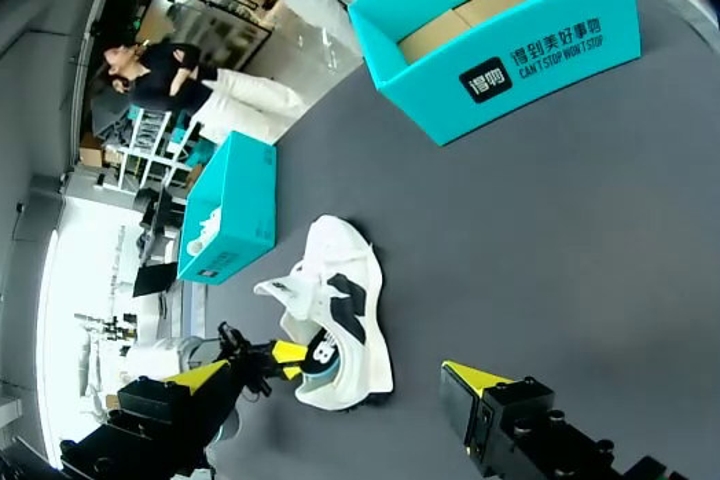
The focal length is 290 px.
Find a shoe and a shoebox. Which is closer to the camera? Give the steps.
Shoe: at (330, 293), depth ≈ 37.0 cm
Shoebox: at (238, 183), depth ≈ 61.7 cm
Compare the depths: 37.0 < 61.7
Closer to the camera: shoe
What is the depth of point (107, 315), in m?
3.032
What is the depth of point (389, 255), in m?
0.407
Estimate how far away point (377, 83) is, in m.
0.274
